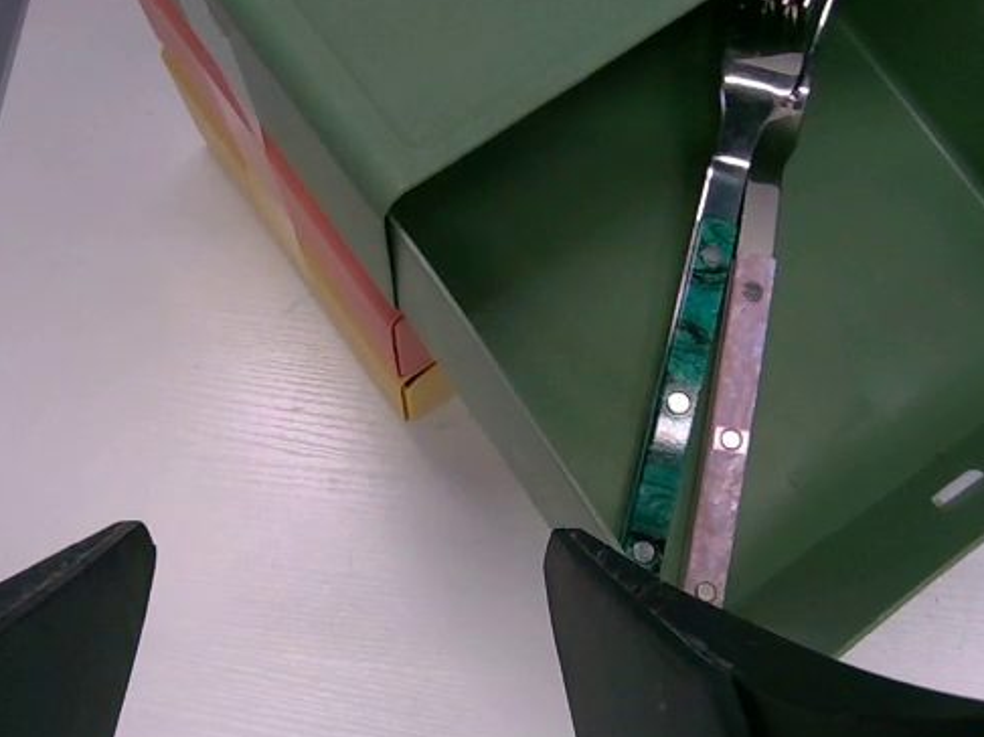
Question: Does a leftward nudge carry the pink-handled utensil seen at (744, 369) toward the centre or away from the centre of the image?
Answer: Toward the centre.

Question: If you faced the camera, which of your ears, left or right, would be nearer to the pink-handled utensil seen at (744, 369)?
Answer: Left.

